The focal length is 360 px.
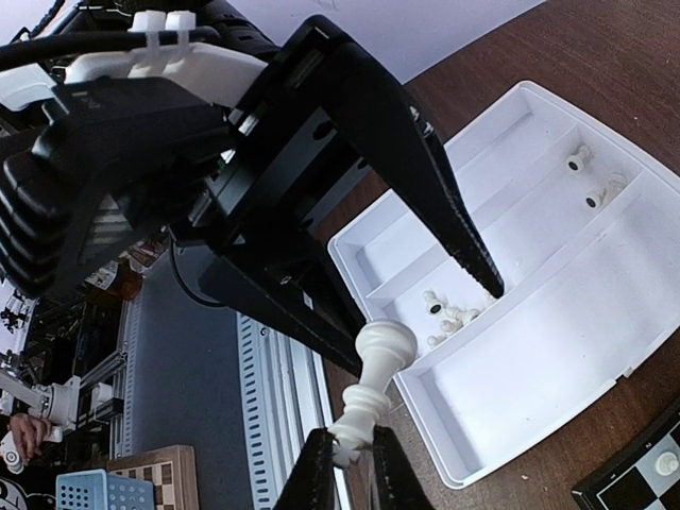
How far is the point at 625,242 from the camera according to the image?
0.234 m

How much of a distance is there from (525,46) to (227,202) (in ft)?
1.556

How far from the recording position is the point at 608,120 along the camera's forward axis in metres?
0.285

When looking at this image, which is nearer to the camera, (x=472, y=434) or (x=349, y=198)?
(x=472, y=434)

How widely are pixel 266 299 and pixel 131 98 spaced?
83 mm

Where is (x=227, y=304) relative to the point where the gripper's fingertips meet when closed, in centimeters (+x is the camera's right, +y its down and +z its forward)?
(-4.5, -3.5, 3.5)

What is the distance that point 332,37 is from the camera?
0.094 metres

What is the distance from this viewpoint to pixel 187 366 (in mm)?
503

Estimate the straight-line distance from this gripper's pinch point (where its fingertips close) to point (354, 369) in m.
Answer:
0.038

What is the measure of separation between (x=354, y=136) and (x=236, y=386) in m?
0.408

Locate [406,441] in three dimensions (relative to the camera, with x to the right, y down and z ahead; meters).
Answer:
(0.053, 0.163, 0.279)

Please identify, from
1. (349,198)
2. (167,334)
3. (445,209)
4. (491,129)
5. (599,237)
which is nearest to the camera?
(445,209)

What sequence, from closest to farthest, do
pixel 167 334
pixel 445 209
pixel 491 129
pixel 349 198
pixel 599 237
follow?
1. pixel 445 209
2. pixel 599 237
3. pixel 491 129
4. pixel 349 198
5. pixel 167 334

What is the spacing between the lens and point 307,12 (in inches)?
17.04

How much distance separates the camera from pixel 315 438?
8.3 centimetres

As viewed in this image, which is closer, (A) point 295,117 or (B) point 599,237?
(A) point 295,117

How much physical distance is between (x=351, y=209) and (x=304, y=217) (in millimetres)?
292

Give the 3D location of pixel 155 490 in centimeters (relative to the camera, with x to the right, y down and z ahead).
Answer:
(-27.0, 33.9, 38.7)

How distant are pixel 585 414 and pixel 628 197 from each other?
176 millimetres

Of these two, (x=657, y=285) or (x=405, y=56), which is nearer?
(x=657, y=285)

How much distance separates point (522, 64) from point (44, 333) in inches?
178.21

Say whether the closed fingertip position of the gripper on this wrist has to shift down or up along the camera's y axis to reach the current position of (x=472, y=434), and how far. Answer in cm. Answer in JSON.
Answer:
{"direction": "down", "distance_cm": 8.9}

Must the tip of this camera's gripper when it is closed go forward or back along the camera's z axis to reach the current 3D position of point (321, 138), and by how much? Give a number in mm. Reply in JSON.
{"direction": "forward", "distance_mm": 23}

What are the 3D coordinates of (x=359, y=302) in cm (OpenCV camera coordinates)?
(1.3, 4.5, 32.5)

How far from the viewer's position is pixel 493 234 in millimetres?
314

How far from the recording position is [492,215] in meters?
0.315

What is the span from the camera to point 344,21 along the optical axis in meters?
0.446
